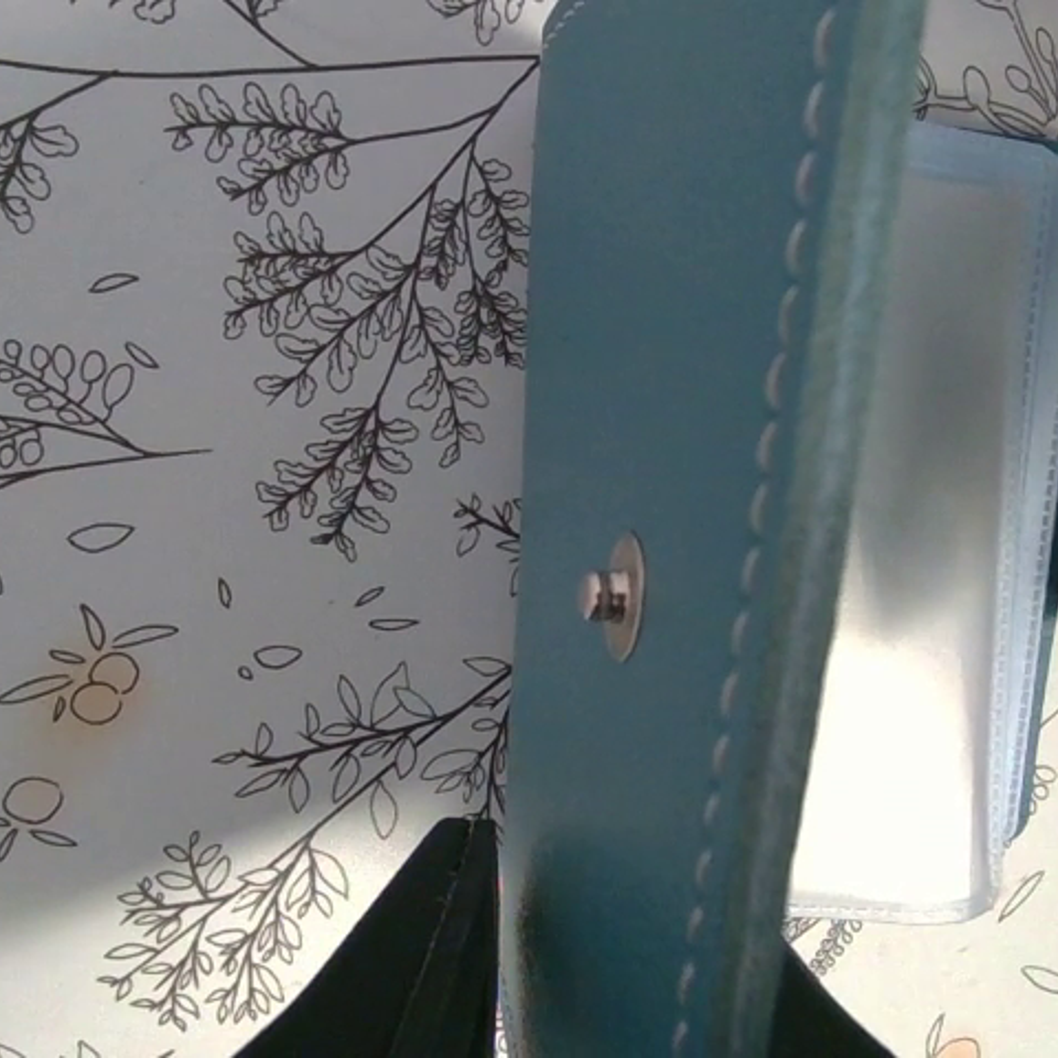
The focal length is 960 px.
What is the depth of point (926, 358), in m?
0.12
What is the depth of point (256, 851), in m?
0.12
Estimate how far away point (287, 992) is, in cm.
11.9
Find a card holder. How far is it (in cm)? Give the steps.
Pixel: (915, 803)
Opposite edges: (896, 920), (1015, 142)
Span in pixels = sqrt((1015 - 896)**2 + (920 - 142)**2) = 787 px
Physical span ~ 9.9 cm
Distance from the camera = focal length * physical span / span in pixels = 960 * 9.9 / 787 = 12.1 cm
